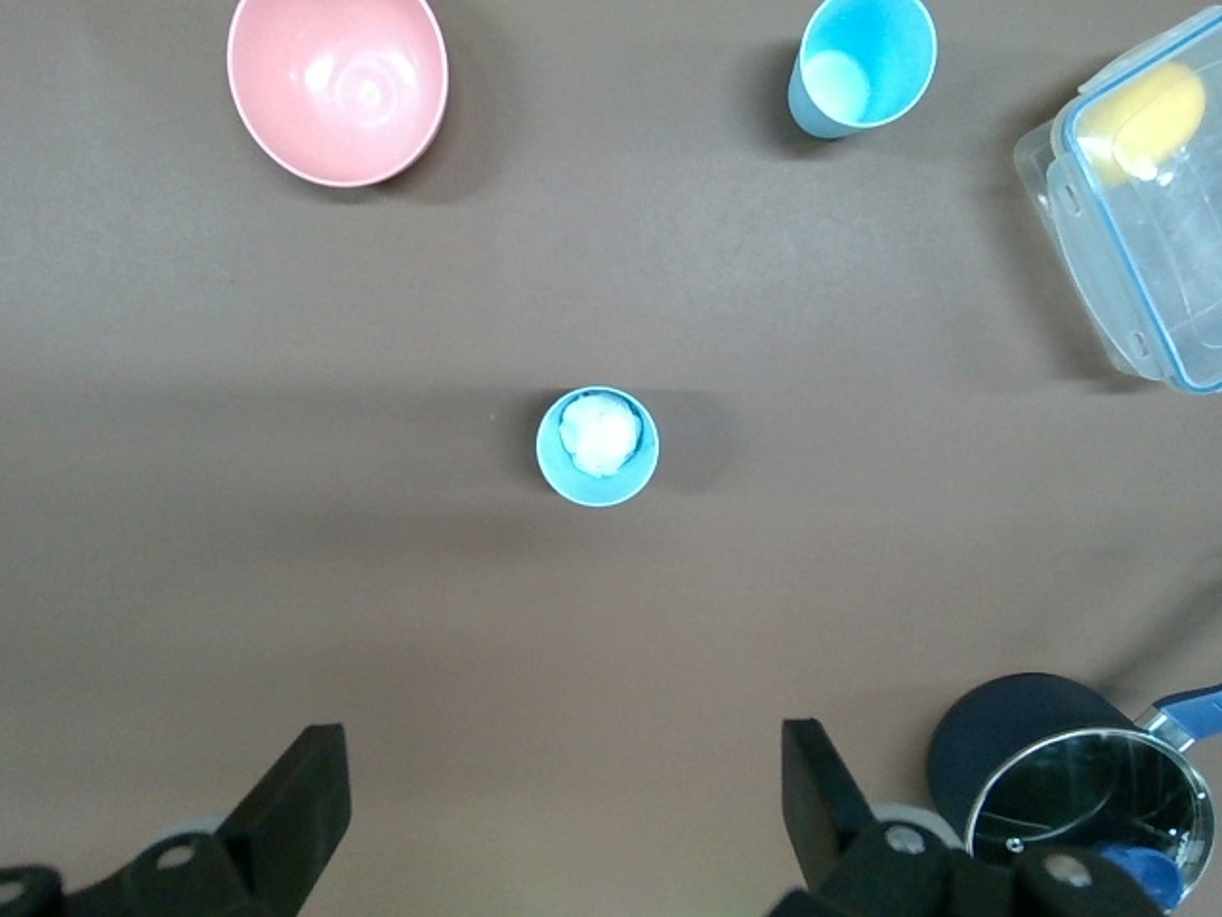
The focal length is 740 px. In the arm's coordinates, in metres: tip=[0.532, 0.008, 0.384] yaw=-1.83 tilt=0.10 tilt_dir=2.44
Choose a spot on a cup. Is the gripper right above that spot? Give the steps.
Cup: at (569, 467)
Going straight down, the gripper lands at: (616, 442)
Offset right in the image ≈ -0.033 m
Offset up in the image ≈ -0.018 m
Image right, in the arm's axes = (cos(yaw), sin(yaw)) = (cos(-1.83), sin(-1.83)) = (-0.256, -0.967)
Image up, in the arm's axes = (-sin(yaw), cos(yaw)) = (0.967, -0.256)
Move = offset right · image right + offset up · image up = -0.033 · (-0.256, -0.967) + (-0.018) · (0.967, -0.256) = (-0.009, 0.037) m
Target = tip + move = (0.532, 0.008) + (-0.009, 0.037) = (0.523, 0.045) m
Distance to move = √((-0.009)² + 0.037²) = 0.038 m
Lined up (within 0.02 m)? 0.038 ≥ 0.02, so no
